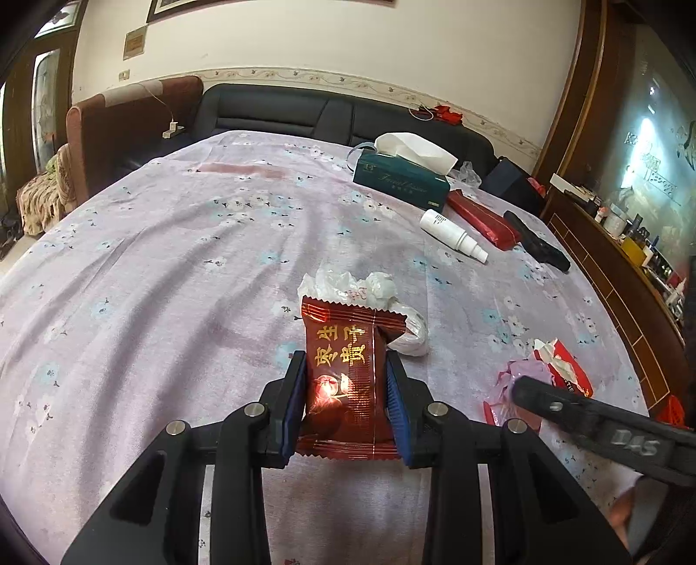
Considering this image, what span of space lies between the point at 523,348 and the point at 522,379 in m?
0.106

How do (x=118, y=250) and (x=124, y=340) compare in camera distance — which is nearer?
(x=124, y=340)

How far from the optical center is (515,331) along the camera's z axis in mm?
230

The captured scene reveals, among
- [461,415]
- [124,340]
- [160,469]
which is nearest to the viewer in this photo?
[160,469]

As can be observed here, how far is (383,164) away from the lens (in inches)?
14.17

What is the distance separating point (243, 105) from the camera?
46.76 inches

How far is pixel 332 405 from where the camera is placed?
3.65 inches

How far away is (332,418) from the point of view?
0.300 ft

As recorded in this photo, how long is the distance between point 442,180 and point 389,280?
0.261 m

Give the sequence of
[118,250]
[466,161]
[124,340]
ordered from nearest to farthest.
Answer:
[124,340] < [118,250] < [466,161]

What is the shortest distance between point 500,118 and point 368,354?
5.974 ft

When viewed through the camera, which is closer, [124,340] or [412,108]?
[124,340]

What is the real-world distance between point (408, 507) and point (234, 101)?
5.791ft

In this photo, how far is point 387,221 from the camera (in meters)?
0.325

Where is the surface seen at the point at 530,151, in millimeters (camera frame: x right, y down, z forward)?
(1207, -909, 1275)

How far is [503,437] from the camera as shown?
0.203 feet

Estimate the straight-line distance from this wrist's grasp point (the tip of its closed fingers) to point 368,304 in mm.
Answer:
47

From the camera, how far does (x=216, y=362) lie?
14.8cm

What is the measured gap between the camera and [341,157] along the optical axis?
0.481m

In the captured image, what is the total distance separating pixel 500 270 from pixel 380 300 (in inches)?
8.92

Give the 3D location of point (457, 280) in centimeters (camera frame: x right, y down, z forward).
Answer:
(11.8, -0.9, 27.0)

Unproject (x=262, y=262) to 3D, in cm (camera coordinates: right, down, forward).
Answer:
(-7.3, -2.3, 22.4)

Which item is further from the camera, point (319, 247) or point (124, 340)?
point (319, 247)

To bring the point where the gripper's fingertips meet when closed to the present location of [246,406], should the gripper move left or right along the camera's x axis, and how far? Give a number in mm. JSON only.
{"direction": "left", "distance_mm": 33}

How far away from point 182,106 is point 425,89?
1.484 m

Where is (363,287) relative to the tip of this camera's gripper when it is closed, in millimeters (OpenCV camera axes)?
(11, -36, 43)

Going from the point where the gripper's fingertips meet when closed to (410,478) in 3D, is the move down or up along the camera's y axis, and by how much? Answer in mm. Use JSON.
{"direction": "down", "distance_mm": 72}
